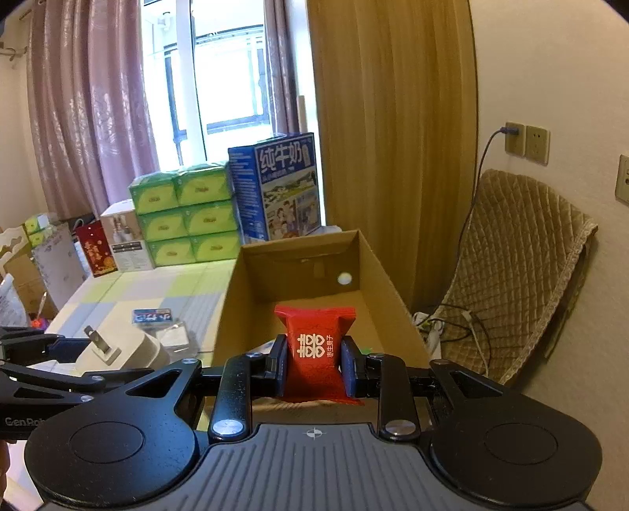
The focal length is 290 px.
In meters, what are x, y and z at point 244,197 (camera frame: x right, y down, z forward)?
(-0.161, -0.175, 0.659)

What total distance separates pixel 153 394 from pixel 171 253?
72.8cm

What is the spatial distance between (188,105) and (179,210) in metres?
1.249

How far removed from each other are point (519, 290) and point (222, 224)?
2.429ft

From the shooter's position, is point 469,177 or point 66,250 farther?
point 66,250

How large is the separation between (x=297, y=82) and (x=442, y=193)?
0.970 m

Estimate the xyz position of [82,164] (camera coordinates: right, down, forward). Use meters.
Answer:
(-1.396, -0.652, 1.285)

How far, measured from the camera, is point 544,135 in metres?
0.474

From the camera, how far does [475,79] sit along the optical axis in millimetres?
651

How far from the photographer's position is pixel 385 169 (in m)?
0.785

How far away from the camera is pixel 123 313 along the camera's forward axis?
0.569m

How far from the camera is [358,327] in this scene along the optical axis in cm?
48.5

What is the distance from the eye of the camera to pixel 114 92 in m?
1.146

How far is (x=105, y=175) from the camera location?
1365 mm

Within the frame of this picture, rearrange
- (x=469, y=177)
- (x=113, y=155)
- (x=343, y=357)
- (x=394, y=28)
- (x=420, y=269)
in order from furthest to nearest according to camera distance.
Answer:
(x=113, y=155), (x=420, y=269), (x=469, y=177), (x=394, y=28), (x=343, y=357)

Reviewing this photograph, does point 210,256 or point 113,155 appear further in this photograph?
point 113,155

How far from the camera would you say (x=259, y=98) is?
2722 mm

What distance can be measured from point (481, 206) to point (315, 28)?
2.182 feet

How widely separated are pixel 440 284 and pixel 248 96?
2.802 metres

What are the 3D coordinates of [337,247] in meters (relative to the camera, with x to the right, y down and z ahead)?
(0.043, -0.043, 0.515)

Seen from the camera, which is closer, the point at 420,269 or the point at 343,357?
the point at 343,357

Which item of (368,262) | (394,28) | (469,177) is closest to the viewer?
(368,262)

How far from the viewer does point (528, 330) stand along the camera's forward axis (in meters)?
0.542
